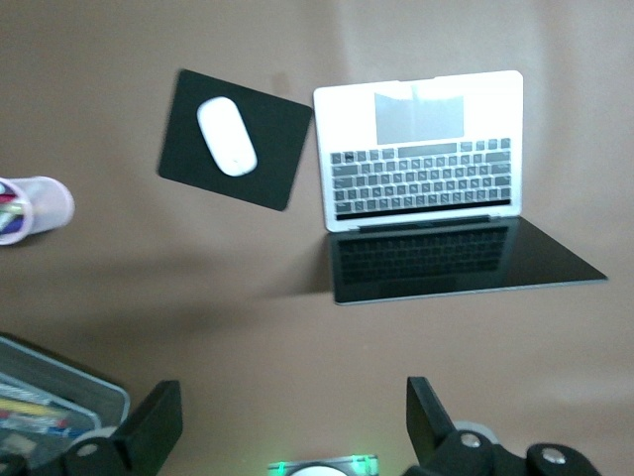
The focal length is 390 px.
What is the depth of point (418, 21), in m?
0.544
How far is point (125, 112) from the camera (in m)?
0.565
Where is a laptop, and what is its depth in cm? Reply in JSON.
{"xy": [421, 156], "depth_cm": 57.5}
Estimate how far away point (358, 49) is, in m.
0.551
